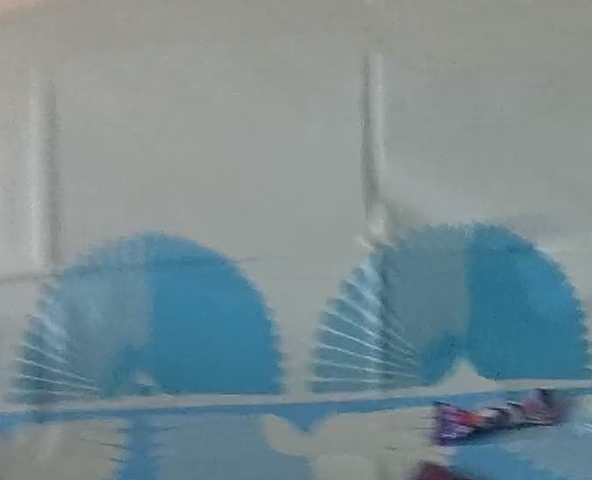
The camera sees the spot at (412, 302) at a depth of 0.601 m.
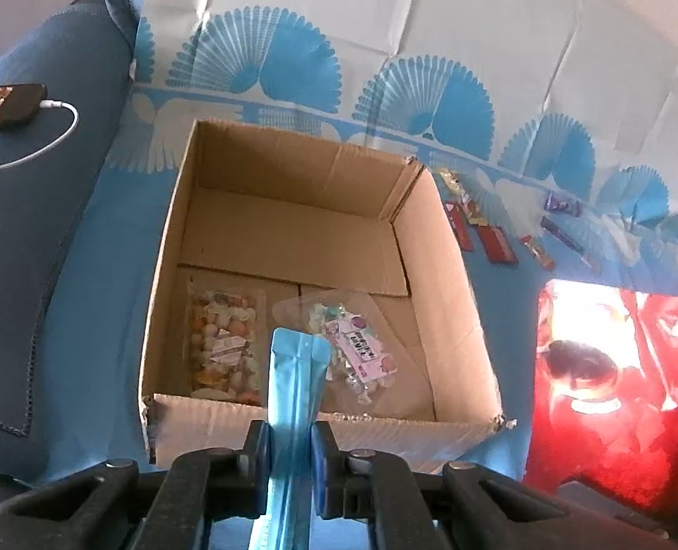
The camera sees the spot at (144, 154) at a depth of 0.596 m.
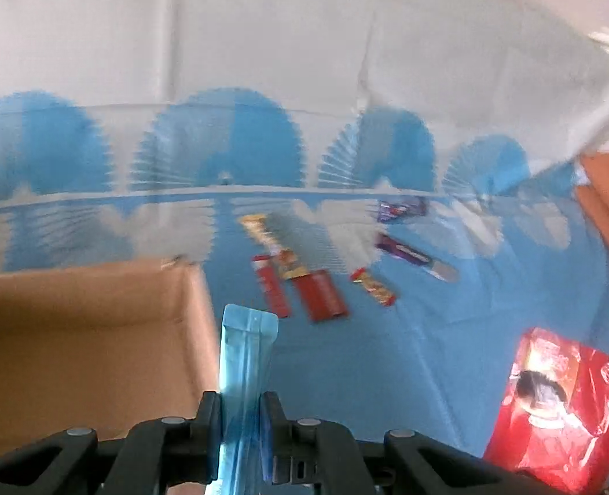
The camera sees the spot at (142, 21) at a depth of 0.493 m.
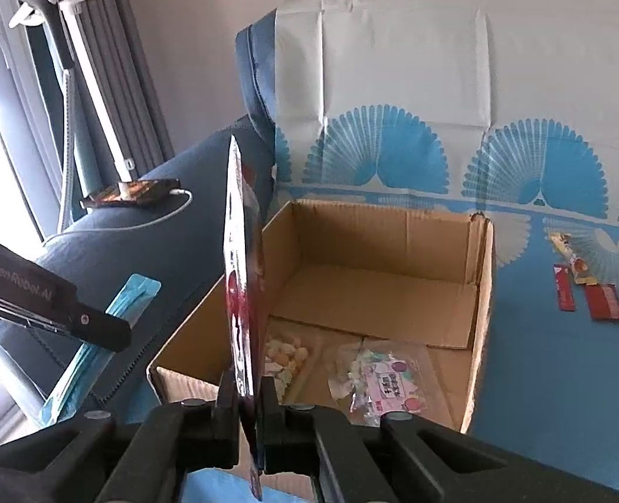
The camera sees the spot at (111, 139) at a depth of 0.958 m.
